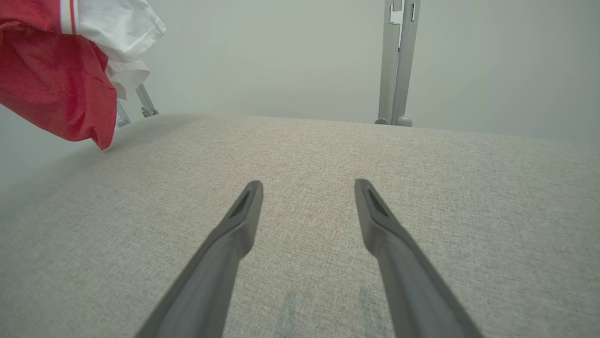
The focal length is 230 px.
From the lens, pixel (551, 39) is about 16.6 in away.
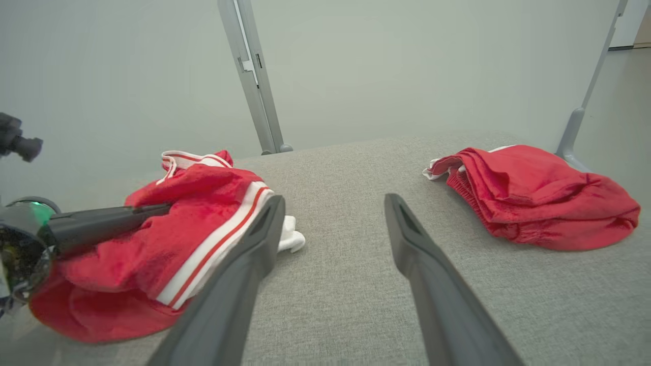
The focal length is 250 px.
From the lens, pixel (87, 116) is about 27.1 in away.
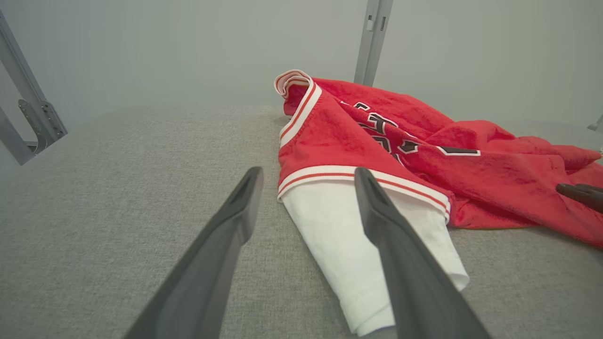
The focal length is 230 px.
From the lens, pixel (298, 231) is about 7.9 in away.
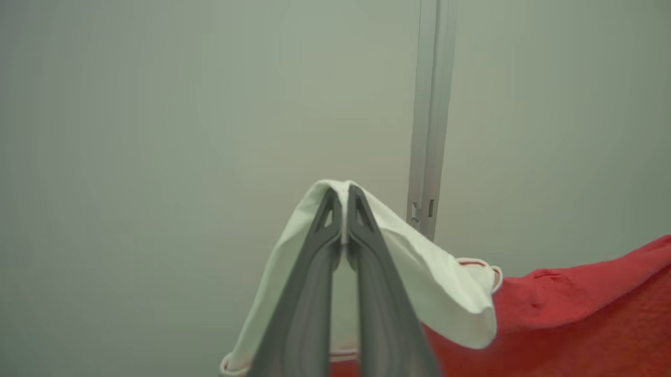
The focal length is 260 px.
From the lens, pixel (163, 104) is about 12.9 in away.
